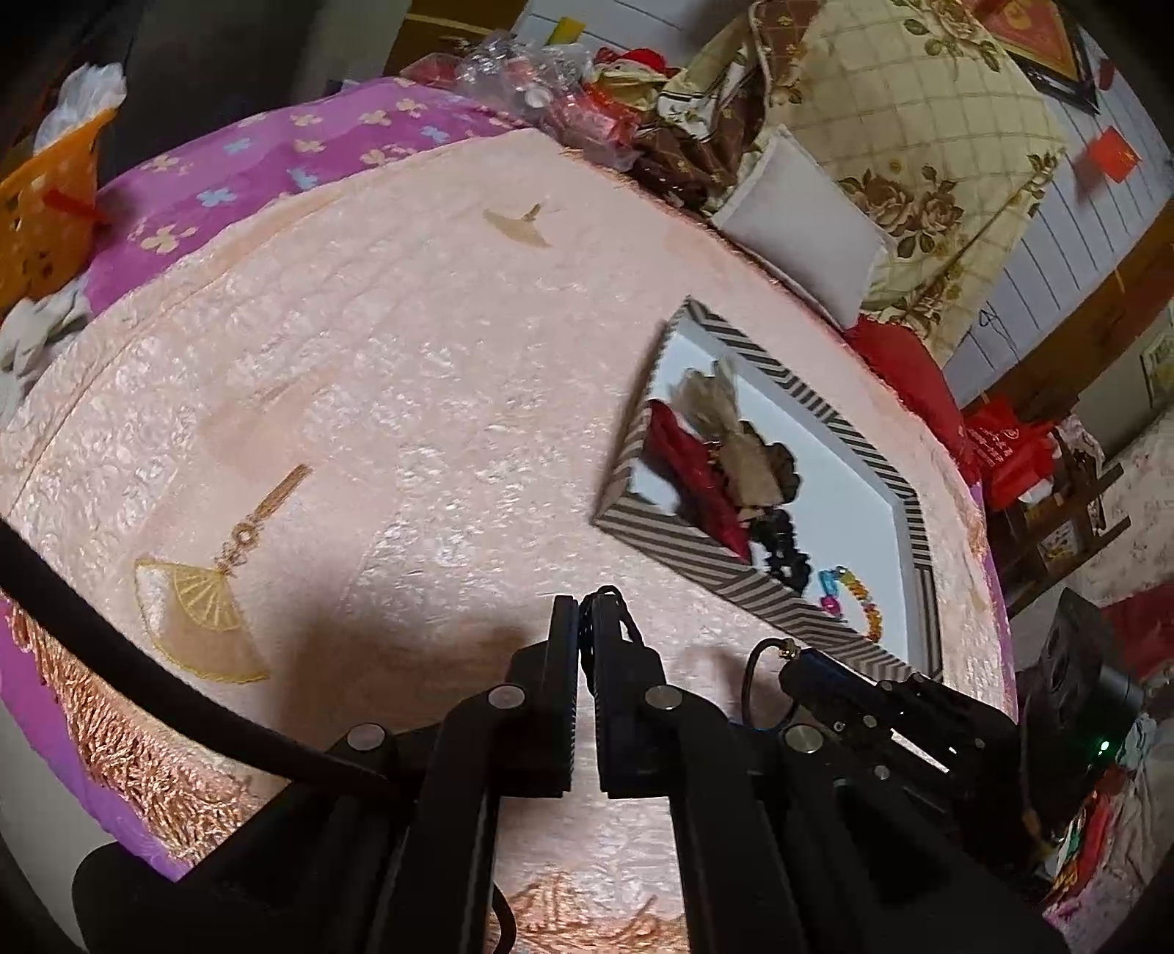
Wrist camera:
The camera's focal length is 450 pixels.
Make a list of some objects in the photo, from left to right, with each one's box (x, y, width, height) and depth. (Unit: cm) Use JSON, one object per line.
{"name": "striped box", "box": [593, 299, 348, 381], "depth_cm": 21.5}
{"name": "red scrunchie", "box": [646, 400, 105, 163], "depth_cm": 25.3}
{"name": "white pillow", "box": [711, 131, 179, 198], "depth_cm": 77.2}
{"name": "black scrunchie", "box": [749, 508, 63, 87], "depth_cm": 28.0}
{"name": "colorful bead bracelet", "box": [818, 566, 65, 76], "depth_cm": 29.9}

